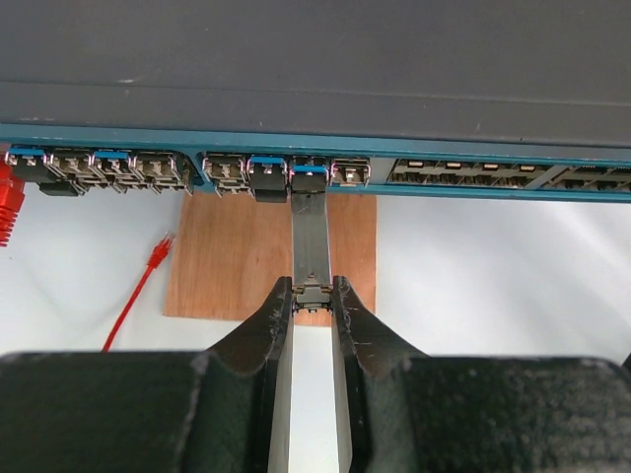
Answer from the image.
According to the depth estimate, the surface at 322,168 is 130 millimetres from the camera.
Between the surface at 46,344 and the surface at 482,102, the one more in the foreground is the surface at 482,102.
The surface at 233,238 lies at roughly 409 millimetres from the camera.
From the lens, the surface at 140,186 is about 148 millimetres away.
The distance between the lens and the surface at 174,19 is 135 millimetres.
